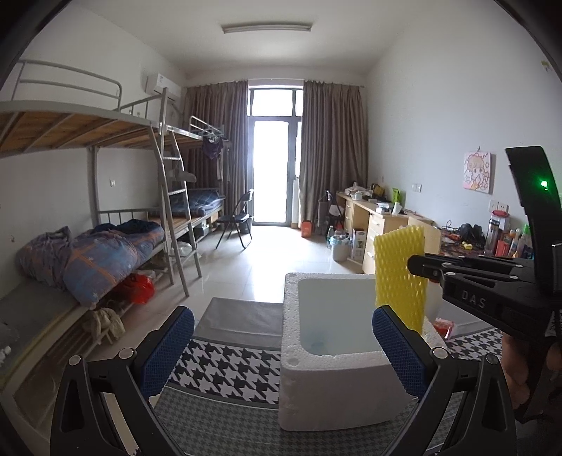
[request] depth of the black-and-white houndstooth cloth seen at (225, 368)
Options: 1.0 ft | 0.5 ft
[reply] 1.0 ft
[request] Work out how far point (319, 60) is from the camera's viewpoint.
Options: 5.6 ft | 3.6 ft | 13.6 ft | 8.7 ft
[reply] 8.7 ft
[request] Which of point (373, 179) and point (151, 107) is the camera farther from?
Options: point (373, 179) | point (151, 107)
[reply] point (373, 179)
